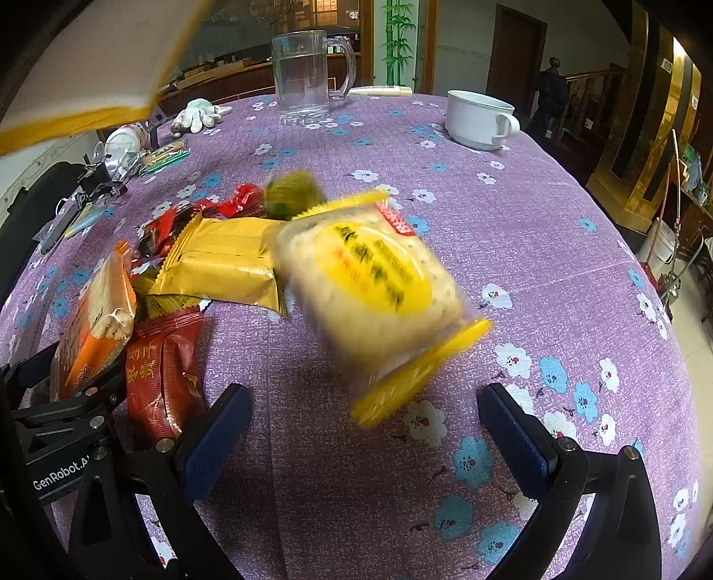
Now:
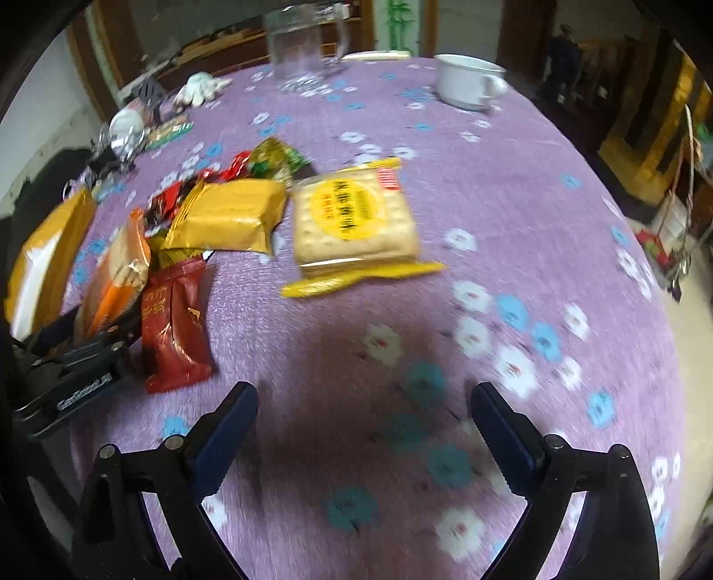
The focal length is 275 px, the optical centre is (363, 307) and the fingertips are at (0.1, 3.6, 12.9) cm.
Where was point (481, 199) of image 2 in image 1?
[508, 248]
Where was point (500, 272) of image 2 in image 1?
[537, 331]
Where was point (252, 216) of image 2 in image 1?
[262, 266]
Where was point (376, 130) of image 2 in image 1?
[390, 169]
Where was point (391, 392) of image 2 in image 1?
[436, 474]
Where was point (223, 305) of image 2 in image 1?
[226, 370]
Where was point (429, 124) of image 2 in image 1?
[443, 164]
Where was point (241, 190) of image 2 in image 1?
[246, 230]
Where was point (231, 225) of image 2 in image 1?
[235, 274]
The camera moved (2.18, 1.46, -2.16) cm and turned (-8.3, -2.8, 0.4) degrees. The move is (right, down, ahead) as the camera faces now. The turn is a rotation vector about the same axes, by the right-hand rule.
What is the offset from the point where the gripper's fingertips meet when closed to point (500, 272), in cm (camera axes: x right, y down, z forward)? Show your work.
In image 1: (537, 331)
Lens distortion: too large to triangulate
Depth ≈ 14.7 cm
Right of the camera ≈ 8.1 cm
Down from the camera ≈ -2.0 cm
From the fingertips = (right, down, depth) − fingertips = (8.1, -2.0, 14.7) − (0.1, 3.6, 12.9) = (8.0, -5.6, 1.8) cm
If I closed now, would that point be between the fingertips? no
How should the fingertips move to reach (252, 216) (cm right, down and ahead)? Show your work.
In image 1: (262, 266)
Lens distortion: too large to triangulate
Depth ≈ 14.3 cm
Right of the camera ≈ -6.4 cm
Down from the camera ≈ -5.3 cm
From the fingertips = (right, down, depth) − fingertips = (-6.4, -5.3, 14.3) − (0.1, 3.6, 12.9) = (-6.5, -8.9, 1.4) cm
If I closed now, would that point be between the fingertips? no
